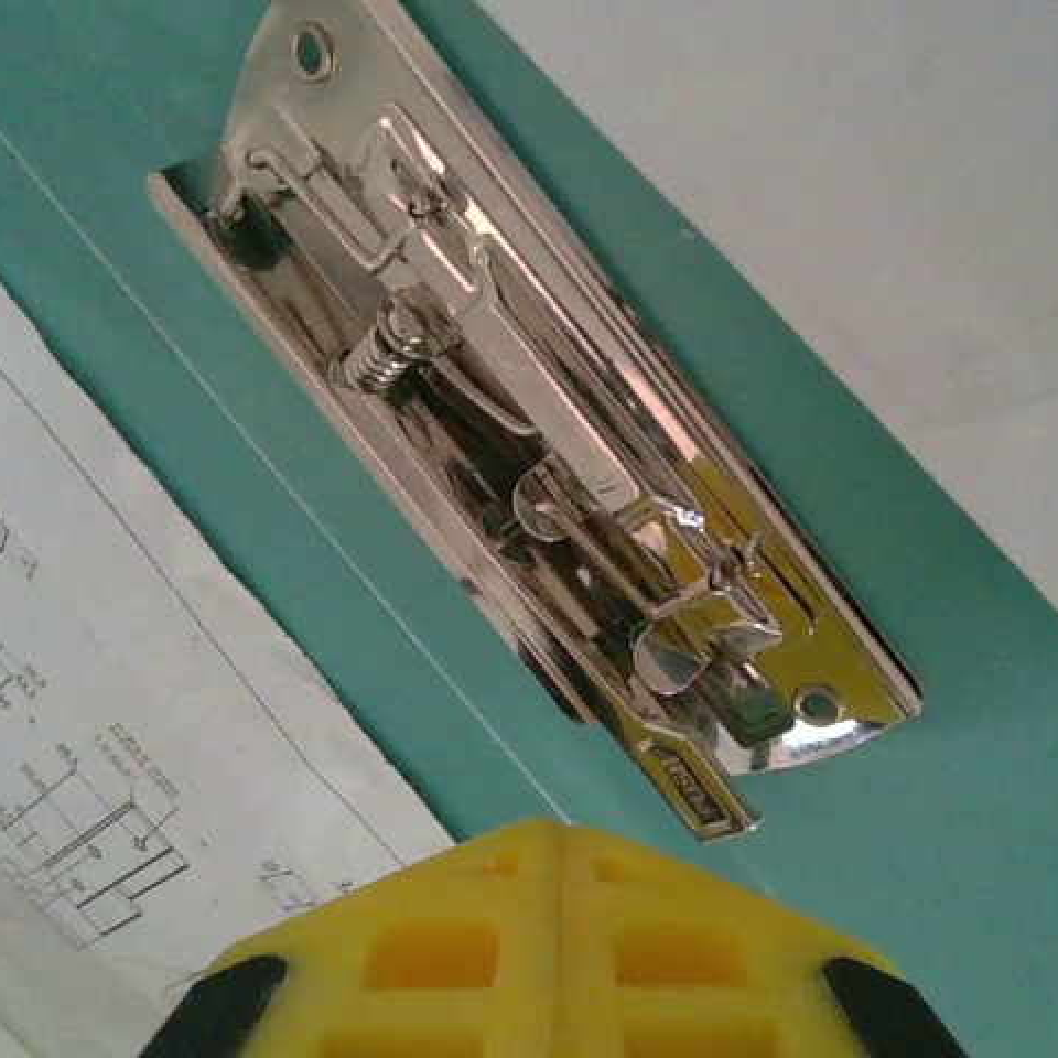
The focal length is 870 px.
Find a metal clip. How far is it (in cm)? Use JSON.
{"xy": [380, 232], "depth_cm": 9.2}
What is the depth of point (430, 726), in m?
0.124
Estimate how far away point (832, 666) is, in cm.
9.4
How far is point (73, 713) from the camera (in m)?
0.162
